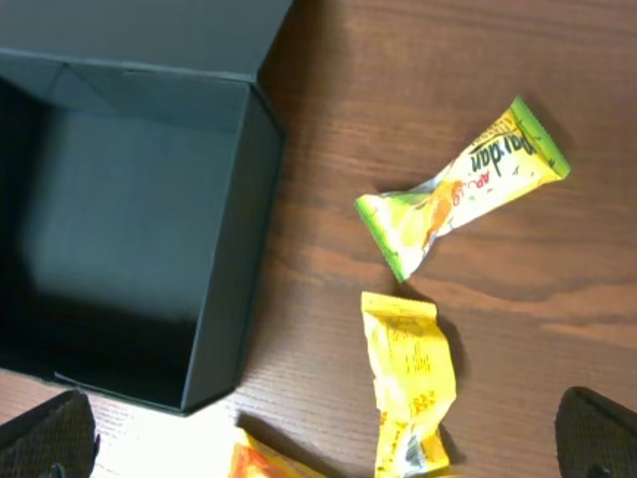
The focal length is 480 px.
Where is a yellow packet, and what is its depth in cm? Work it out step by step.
Position in the image: (408, 347)
Edge pixels: (375, 393), (454, 388)
Apparent size = √((454 - 375)² + (393 - 388)²) = 79 px
Actual size ≈ 4.6 cm
Distance = focal length × actual size / apparent size = 480 × 4.6 / 79 = 27.9 cm
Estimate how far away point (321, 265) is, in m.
0.320
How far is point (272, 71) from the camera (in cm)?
34.2
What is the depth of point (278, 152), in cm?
32.5
